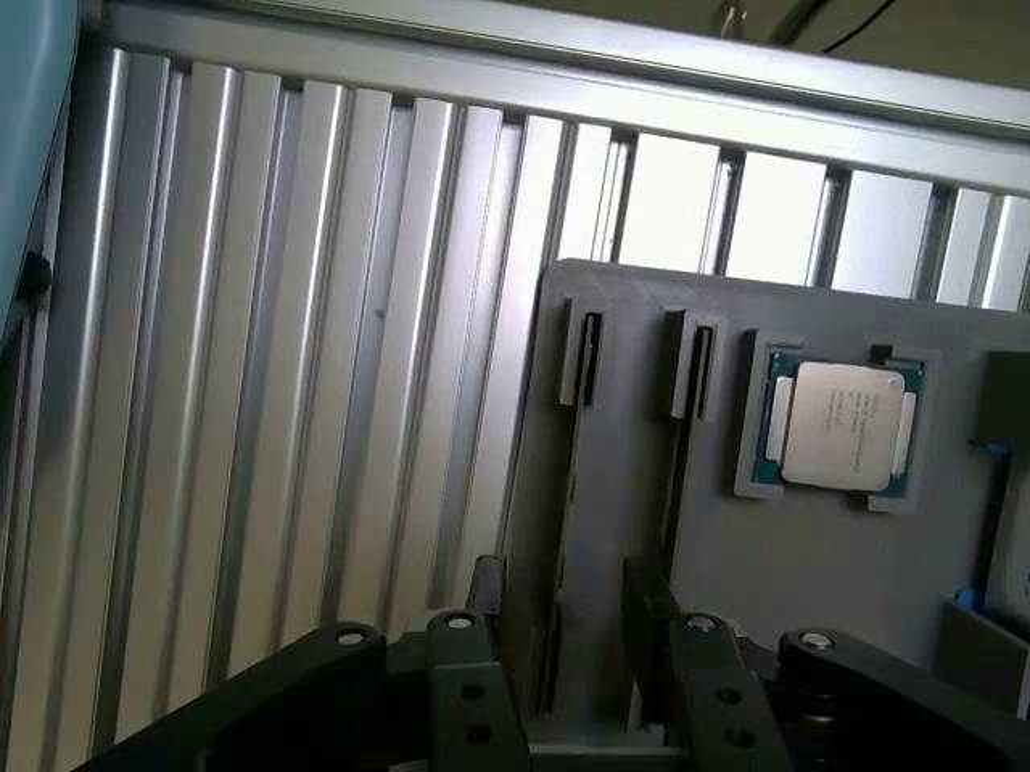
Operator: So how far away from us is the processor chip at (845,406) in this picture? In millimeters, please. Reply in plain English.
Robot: The processor chip at (845,406) appears at a camera distance of 213 mm.
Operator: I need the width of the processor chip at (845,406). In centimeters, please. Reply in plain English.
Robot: For the processor chip at (845,406), the width is 3.7 cm.
